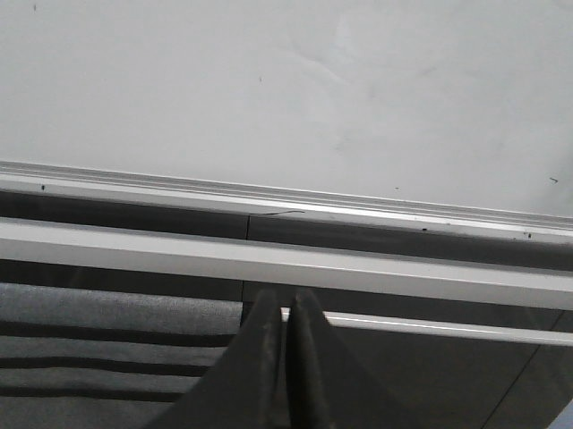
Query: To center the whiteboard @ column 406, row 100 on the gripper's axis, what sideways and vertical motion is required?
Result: The offset is 63mm right and 39mm up.
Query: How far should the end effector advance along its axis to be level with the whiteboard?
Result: Approx. 128mm.
